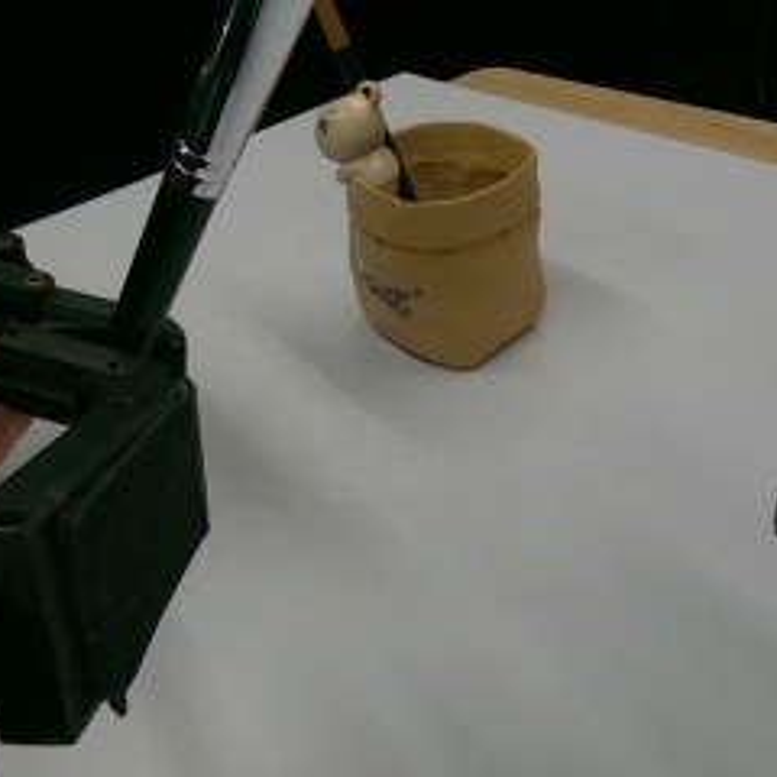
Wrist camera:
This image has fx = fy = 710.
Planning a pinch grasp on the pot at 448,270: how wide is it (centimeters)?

7.6 centimeters.

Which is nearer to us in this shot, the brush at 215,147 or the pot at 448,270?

The brush.

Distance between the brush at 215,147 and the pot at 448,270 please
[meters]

0.135 meters.

